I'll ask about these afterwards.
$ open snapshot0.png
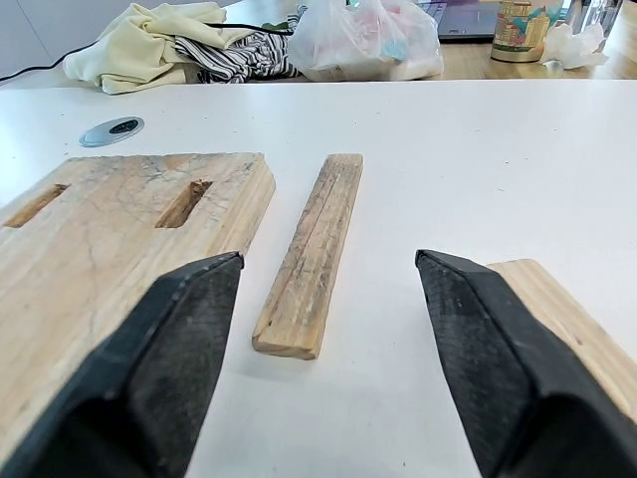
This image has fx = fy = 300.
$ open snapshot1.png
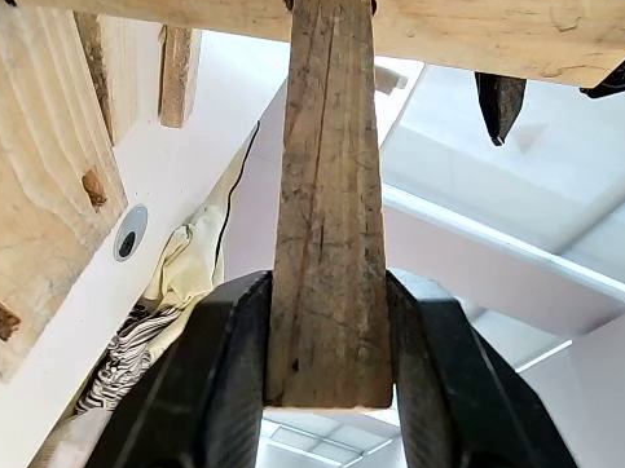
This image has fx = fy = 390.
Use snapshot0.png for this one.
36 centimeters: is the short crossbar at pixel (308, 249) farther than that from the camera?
nope
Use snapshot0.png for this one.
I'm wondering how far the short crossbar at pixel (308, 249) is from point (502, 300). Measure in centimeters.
9.5 centimeters
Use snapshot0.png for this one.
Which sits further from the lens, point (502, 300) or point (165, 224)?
point (165, 224)
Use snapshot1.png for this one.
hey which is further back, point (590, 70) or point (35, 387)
point (35, 387)
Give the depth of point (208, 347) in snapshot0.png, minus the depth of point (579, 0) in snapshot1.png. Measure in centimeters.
-5.6 centimeters
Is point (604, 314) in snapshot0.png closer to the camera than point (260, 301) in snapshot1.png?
nope
